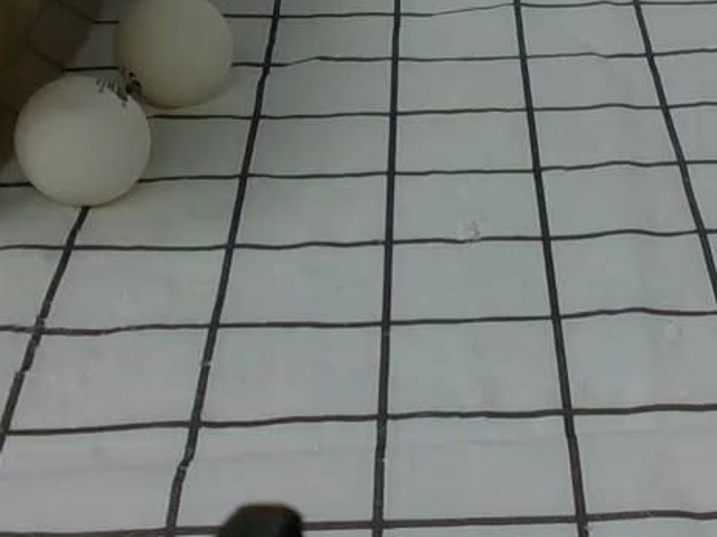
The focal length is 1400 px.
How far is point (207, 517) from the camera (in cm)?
32.8
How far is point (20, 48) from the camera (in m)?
0.443
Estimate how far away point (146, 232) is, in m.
0.426
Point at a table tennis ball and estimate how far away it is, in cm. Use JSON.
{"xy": [79, 126], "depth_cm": 42.0}
